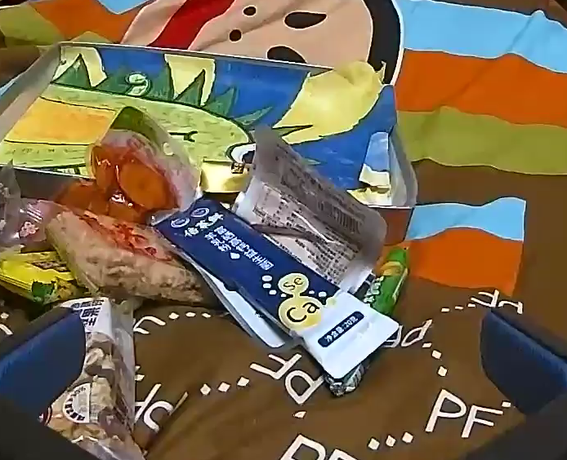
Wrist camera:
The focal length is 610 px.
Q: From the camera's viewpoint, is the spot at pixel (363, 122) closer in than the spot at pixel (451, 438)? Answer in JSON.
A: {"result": false}
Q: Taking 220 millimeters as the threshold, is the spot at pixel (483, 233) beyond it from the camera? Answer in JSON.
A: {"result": true}
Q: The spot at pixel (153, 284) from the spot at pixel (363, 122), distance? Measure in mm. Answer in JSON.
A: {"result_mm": 316}
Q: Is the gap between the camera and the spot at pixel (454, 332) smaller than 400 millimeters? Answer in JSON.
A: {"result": true}
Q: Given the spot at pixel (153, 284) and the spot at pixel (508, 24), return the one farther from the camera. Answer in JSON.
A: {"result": "spot at pixel (508, 24)"}
